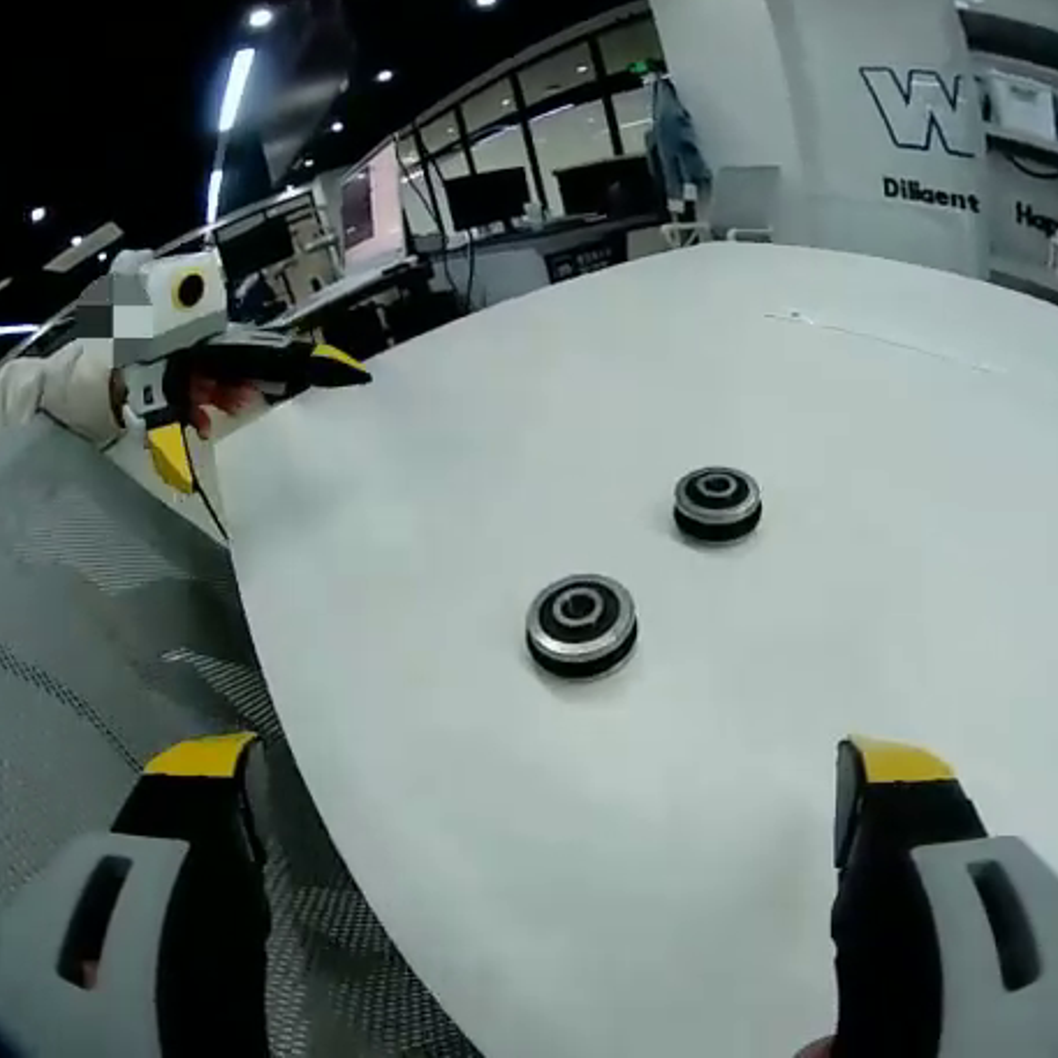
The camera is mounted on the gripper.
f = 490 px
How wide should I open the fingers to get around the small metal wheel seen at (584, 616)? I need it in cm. About 4.2 centimetres.
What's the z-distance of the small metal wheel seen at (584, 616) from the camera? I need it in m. The small metal wheel seen at (584, 616) sits about 0.184 metres away.
